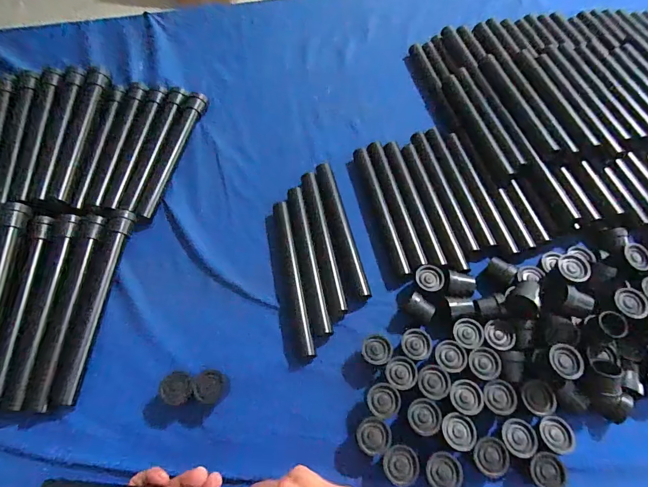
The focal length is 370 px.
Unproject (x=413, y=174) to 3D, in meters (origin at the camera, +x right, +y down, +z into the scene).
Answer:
(0.135, -0.104, 0.557)

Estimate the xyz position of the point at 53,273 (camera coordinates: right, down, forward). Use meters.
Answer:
(-0.347, 0.038, 0.471)

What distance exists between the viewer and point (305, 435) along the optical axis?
406 millimetres

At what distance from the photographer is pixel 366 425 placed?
38.5cm

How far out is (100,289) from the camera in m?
0.467

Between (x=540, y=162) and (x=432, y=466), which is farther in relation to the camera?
(x=540, y=162)

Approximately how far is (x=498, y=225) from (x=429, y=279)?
139 millimetres

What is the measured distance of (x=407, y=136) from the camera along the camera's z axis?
593mm

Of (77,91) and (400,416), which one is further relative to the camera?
(77,91)

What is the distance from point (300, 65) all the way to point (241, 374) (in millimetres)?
553

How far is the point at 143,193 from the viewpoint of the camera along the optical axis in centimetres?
54.2

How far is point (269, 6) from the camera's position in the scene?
0.794m

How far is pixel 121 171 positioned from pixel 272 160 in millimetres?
227

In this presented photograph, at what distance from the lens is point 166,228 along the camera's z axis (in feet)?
1.710

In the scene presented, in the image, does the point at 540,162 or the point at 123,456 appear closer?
the point at 123,456

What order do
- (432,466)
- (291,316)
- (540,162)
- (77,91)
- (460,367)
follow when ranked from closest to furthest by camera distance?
(432,466), (460,367), (291,316), (540,162), (77,91)

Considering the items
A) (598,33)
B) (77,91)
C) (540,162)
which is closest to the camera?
(540,162)

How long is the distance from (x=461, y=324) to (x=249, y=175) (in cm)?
37.0

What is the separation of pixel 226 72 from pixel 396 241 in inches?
17.95

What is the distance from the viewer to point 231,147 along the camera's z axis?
1.962 ft

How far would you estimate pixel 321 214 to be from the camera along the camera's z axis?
52.3cm

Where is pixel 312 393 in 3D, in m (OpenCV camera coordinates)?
(-0.013, 0.173, 0.424)

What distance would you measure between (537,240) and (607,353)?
15.4 centimetres
